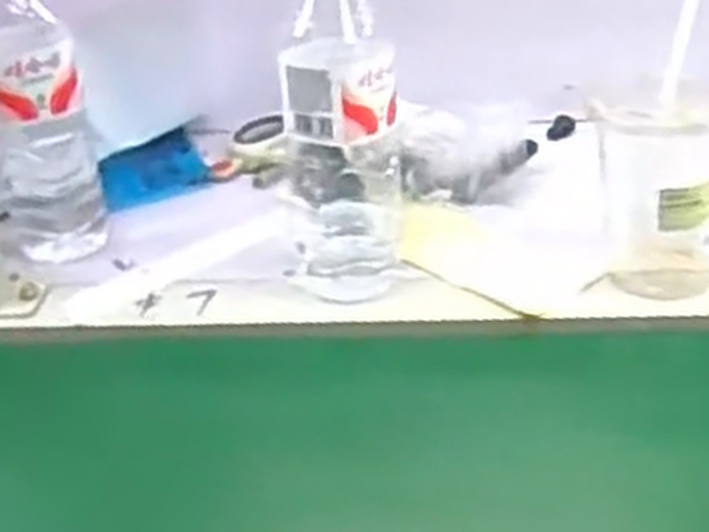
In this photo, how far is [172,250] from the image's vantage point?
83.1cm

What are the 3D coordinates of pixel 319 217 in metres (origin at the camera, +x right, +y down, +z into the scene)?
(-0.022, -0.031, 0.758)

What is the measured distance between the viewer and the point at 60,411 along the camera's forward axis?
81.5 cm

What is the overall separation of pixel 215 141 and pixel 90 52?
0.395 feet

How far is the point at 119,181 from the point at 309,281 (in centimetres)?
22.4

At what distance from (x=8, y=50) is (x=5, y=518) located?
30.6 cm

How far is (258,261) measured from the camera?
0.80m

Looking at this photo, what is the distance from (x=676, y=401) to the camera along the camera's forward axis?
91.9 cm

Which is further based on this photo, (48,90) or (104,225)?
(104,225)

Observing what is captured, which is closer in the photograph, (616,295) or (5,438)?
(616,295)

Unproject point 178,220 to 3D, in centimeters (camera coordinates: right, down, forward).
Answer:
(-12.7, -3.3, 86.9)

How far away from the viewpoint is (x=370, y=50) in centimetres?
69.1

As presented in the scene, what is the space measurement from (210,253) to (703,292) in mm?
326

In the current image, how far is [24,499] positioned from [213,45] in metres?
0.37

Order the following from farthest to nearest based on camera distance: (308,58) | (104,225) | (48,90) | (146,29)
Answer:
(146,29) > (104,225) > (48,90) > (308,58)

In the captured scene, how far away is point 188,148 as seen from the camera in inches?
37.88

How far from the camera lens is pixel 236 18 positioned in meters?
0.94

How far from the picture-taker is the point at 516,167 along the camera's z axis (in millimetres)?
837

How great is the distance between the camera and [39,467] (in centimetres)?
81.4

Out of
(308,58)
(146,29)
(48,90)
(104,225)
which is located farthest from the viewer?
(146,29)

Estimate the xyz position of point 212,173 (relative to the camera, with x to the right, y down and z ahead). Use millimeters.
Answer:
(-108, -70, 914)

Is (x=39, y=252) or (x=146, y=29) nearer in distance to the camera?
(x=39, y=252)

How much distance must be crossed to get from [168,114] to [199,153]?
3.9cm
